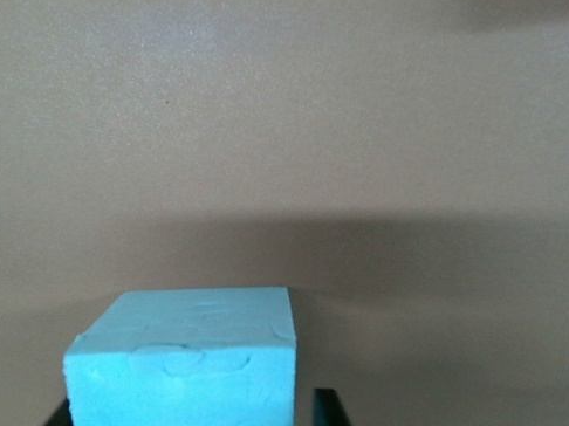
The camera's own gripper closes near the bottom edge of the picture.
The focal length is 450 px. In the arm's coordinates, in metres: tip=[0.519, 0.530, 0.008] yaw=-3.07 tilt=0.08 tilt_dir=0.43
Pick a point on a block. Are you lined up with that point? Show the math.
Block: at (182, 416)
Spot straight below the gripper: (208, 405)
Error right in the picture ~ -0.002 m
Error up in the picture ~ 0.018 m (measured in the arm's xy plane; from this camera angle, the point appears below the landing spot)
Picture right, in the arm's axes = (cos(yaw), sin(yaw)) = (cos(-3.07), sin(-3.07)) = (-0.997, -0.072)
Picture up, in the arm's axes = (-sin(yaw), cos(yaw)) = (0.072, -0.997)
Move = error right * picture right + error up * picture up = -0.002 * (-0.997, -0.072) + 0.018 * (0.072, -0.997) = (0.003, -0.018) m
Target = tip + move = (0.519, 0.530) + (0.003, -0.018) = (0.522, 0.512) m
Length of the move = sqrt(0.003**2 + (-0.018)**2) = 0.018 m
Lined up (within 0.02 m)? 0.018 < 0.02, so yes
